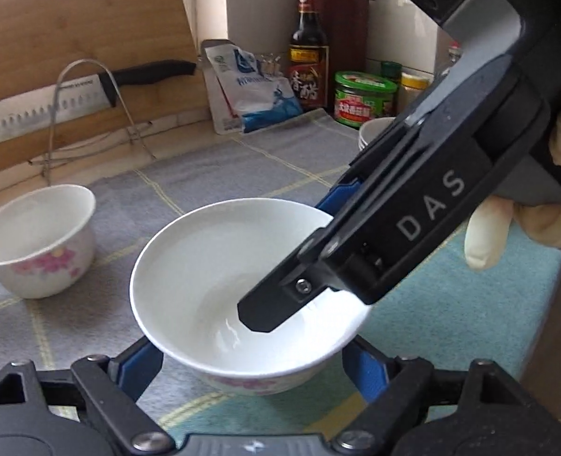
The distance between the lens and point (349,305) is 14.8 centimeters.
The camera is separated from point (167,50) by 41.3 centimeters.
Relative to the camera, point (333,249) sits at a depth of 9.4 centimeters.
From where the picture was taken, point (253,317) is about 12.6 centimeters away.
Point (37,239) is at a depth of 24.9 centimeters.
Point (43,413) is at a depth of 5.4 centimeters.
